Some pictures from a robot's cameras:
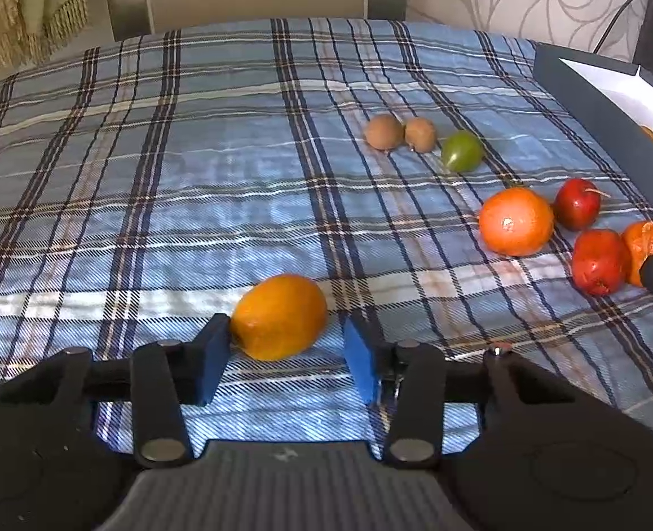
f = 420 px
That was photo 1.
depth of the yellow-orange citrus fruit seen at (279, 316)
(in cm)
14.9 cm.
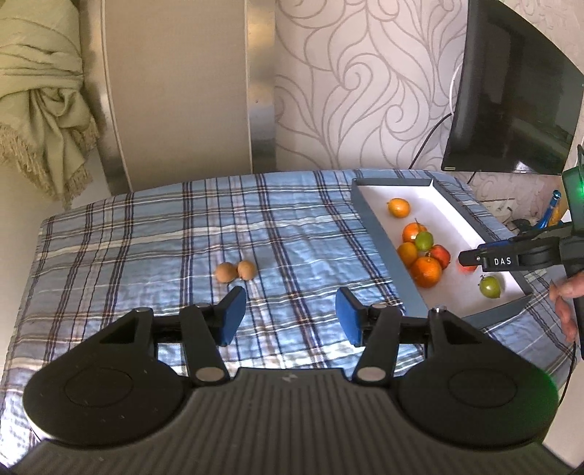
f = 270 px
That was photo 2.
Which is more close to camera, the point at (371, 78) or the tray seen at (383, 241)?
The tray seen at (383, 241).
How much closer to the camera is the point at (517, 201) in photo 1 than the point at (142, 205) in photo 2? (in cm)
21.8 cm.
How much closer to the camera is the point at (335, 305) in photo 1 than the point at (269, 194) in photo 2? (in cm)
26.8 cm.
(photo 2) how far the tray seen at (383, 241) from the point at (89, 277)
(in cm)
41.1 cm.
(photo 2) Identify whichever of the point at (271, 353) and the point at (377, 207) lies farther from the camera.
The point at (377, 207).
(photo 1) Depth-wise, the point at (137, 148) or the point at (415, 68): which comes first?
The point at (137, 148).
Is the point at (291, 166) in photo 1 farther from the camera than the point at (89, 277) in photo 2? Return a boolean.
False
